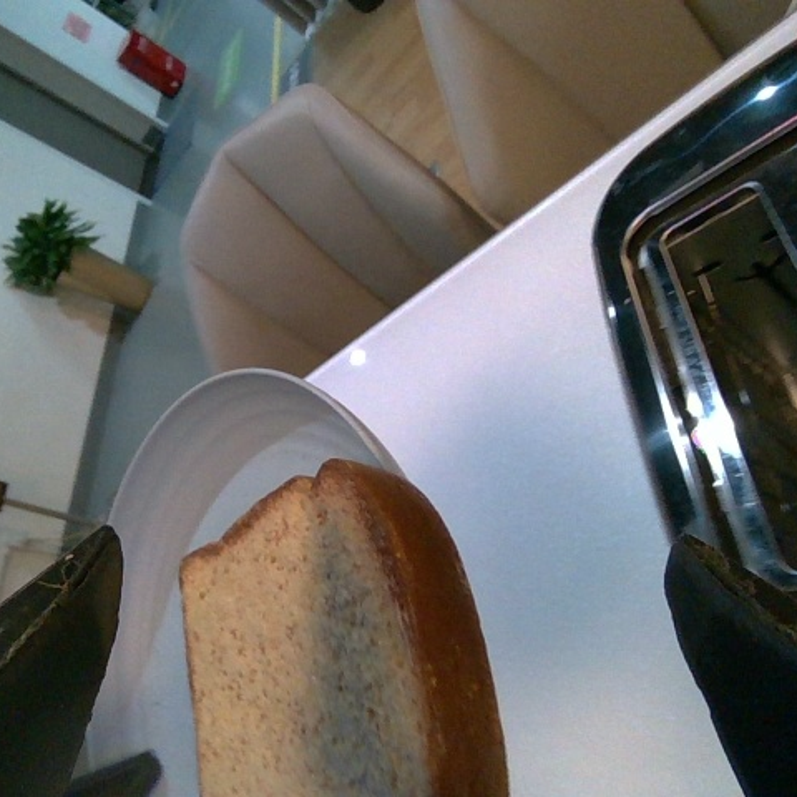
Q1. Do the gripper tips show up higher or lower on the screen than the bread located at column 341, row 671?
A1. In the image, the gripper tips appear higher than the bread located at column 341, row 671.

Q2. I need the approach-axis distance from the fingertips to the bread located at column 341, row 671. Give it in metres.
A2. Around 0.019 metres forward.

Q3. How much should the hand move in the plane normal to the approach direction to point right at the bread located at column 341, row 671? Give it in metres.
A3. It's 0.007 metres left and 0.051 metres down.

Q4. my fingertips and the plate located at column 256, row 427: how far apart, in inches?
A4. Approximately 5.5 inches.

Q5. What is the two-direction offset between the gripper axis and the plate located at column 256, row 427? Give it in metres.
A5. You'd move 0.037 metres left and 0.054 metres down.

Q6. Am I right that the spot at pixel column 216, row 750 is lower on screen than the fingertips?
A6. Yep.

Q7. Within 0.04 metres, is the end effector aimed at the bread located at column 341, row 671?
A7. Nope

